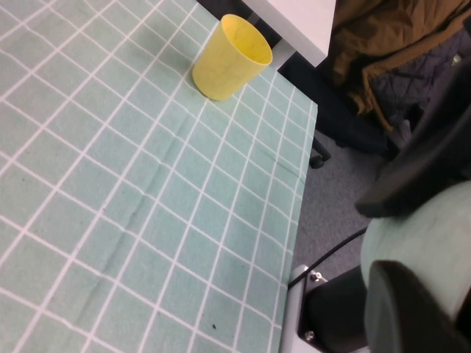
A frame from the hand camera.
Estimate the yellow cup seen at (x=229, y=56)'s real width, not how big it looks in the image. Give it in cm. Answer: 6.7 cm
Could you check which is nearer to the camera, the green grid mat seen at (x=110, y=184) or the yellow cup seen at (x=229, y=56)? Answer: The green grid mat
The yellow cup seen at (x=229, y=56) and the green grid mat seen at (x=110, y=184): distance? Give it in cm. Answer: 20.7 cm
